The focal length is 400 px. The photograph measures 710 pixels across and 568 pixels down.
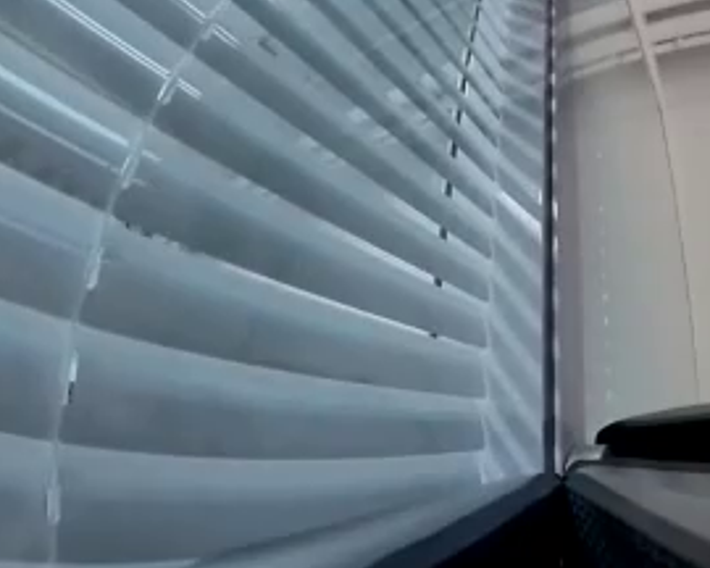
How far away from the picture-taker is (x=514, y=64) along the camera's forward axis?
22.6cm

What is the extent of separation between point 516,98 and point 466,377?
6.68 inches

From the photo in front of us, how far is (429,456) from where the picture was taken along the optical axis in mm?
152

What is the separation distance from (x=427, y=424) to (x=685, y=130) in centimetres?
191.2

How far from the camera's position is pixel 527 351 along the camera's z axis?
16.7 centimetres

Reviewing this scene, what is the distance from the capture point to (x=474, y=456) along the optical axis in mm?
165

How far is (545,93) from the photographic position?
0.201 meters

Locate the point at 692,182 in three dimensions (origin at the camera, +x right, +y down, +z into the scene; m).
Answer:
(1.320, -0.428, 1.165)

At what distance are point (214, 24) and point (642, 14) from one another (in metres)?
1.779

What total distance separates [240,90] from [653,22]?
1.889 metres

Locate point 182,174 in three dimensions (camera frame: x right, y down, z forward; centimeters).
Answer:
(-4.6, -2.7, 10.9)

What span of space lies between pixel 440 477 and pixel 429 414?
0.029 metres

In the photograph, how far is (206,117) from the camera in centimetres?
11.4

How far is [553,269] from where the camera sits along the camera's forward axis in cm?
16.8

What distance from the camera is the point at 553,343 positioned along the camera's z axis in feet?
0.519

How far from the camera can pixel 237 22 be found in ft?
0.391

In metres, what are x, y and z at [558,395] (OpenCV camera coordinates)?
(0.083, 0.050, 0.151)
